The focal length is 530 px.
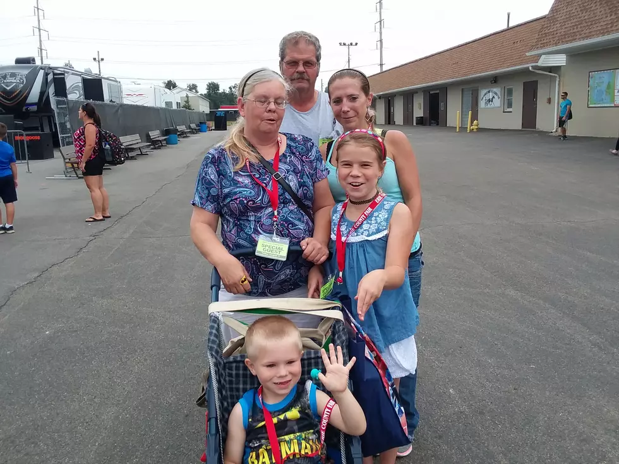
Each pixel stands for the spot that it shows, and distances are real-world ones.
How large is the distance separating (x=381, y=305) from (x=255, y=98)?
42.1 inches

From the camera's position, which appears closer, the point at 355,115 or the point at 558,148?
the point at 355,115

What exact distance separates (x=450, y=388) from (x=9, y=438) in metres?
2.68

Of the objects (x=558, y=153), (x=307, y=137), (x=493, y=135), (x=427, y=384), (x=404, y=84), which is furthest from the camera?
(x=404, y=84)

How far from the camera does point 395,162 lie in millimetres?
2543

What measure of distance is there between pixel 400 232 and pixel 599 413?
6.30 feet

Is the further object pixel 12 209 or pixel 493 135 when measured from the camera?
pixel 493 135

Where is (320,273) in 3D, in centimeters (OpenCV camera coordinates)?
(5, 19, 249)

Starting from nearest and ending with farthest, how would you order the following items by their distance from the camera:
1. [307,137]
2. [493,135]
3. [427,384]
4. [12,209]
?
[307,137] < [427,384] < [12,209] < [493,135]

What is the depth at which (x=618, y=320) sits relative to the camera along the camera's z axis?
171 inches

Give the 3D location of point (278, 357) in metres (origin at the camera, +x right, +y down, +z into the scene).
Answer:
(-0.12, 0.47, 2.00)

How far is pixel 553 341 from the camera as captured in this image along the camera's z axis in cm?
402

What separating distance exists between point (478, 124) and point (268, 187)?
1267 inches

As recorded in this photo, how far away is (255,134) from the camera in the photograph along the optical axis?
7.79ft

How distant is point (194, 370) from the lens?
3738 mm

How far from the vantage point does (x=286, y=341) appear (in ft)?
6.57

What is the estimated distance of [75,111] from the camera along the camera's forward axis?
1781 centimetres

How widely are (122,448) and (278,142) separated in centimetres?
190

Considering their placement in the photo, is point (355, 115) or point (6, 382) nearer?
point (355, 115)

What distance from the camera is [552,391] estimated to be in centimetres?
336

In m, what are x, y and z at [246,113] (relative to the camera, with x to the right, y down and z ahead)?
(-0.28, -0.52, 2.35)

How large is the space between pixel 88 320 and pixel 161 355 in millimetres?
1068

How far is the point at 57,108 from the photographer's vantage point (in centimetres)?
1694
